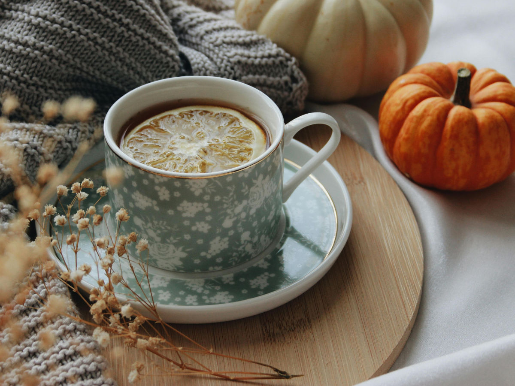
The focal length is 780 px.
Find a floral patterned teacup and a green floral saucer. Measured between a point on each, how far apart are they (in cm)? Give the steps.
Floral patterned teacup: pixel (208, 197), depth ≈ 32.4 cm
Green floral saucer: pixel (258, 278), depth ≈ 35.0 cm
Offset across the image ≈ 4.2 cm
Depth offset = 35.0 - 32.4 = 2.6 cm
Total distance = √(offset across the image² + depth offset²) = √(4.2² + 2.6²) = 4.9 cm
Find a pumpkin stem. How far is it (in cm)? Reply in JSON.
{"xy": [462, 88], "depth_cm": 42.3}
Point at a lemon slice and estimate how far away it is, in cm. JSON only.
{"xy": [195, 139], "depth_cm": 35.7}
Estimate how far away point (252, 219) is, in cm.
34.4
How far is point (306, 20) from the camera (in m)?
0.446
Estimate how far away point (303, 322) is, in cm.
34.0
